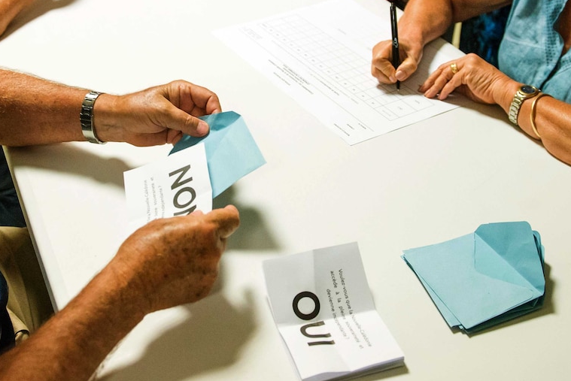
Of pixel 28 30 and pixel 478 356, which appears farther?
pixel 28 30

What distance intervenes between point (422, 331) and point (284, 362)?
0.58ft

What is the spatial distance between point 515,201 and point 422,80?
400 millimetres

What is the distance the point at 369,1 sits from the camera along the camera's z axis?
1417mm

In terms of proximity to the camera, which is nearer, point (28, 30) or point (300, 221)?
point (300, 221)

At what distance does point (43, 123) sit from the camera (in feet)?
3.11

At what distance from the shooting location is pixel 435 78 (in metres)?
1.08

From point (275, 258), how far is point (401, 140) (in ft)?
1.26

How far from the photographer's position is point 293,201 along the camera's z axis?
85cm

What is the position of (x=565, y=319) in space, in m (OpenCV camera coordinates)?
(0.36, 0.16, 0.67)

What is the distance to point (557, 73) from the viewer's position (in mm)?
1108

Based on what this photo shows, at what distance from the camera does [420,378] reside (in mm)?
614

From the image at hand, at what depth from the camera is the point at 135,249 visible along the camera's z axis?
2.18ft

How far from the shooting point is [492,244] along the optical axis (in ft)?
2.40

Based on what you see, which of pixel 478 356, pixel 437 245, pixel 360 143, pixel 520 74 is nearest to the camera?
pixel 478 356

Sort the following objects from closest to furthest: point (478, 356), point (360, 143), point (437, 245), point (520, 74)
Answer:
point (478, 356) → point (437, 245) → point (360, 143) → point (520, 74)

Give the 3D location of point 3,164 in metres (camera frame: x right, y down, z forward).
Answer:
(-0.76, -0.07, 1.43)

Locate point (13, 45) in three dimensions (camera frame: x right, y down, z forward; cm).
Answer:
(-65, -35, 127)

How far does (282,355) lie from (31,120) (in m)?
0.64

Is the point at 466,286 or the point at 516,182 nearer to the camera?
the point at 466,286

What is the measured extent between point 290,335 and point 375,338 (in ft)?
0.34

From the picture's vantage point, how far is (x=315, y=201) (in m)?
0.84

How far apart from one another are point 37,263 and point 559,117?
1009 millimetres
